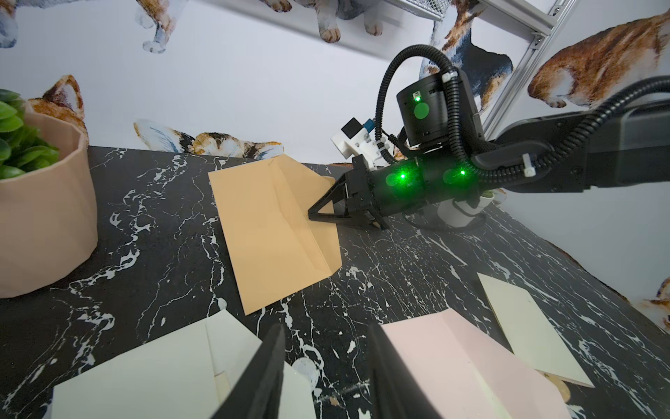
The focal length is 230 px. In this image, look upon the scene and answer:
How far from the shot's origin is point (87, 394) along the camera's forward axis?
17.6 cm

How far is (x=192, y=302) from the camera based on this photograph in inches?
9.93

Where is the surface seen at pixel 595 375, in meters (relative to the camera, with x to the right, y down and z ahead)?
(0.362, 0.218, 0.317)

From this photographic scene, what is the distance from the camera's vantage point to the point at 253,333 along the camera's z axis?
24.4 centimetres

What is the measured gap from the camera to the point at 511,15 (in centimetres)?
55.9

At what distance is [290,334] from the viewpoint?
9.96 inches

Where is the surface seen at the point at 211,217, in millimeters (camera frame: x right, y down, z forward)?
(-176, 19, 355)

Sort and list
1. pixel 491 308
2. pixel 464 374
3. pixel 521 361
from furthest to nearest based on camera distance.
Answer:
pixel 491 308, pixel 521 361, pixel 464 374

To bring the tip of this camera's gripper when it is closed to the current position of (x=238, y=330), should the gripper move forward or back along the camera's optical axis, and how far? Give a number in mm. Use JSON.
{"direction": "forward", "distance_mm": 144}

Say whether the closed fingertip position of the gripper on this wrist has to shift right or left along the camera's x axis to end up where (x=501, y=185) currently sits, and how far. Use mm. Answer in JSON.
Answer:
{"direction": "right", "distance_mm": 147}

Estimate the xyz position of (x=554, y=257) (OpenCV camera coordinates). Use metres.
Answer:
(0.521, 0.116, 0.537)

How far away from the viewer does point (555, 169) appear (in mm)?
186

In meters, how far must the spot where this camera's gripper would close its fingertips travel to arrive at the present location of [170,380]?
0.186

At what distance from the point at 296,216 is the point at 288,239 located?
3.2 cm

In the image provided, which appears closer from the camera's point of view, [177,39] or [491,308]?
[491,308]

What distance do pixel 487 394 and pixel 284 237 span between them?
0.288 meters

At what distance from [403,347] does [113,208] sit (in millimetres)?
412

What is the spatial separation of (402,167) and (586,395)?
1.169 feet

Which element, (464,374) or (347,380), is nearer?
(347,380)

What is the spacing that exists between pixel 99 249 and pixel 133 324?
0.361 feet

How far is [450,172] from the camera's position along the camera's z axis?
22.7cm

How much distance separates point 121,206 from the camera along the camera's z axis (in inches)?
12.83

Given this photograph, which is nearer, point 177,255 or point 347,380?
point 347,380

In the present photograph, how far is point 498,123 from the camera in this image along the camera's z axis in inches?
29.47

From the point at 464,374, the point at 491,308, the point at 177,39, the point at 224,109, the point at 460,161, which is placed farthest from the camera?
the point at 224,109

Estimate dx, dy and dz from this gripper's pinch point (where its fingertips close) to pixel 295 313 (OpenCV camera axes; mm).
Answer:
(-38, 68, 177)

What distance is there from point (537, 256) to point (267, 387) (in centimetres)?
66.6
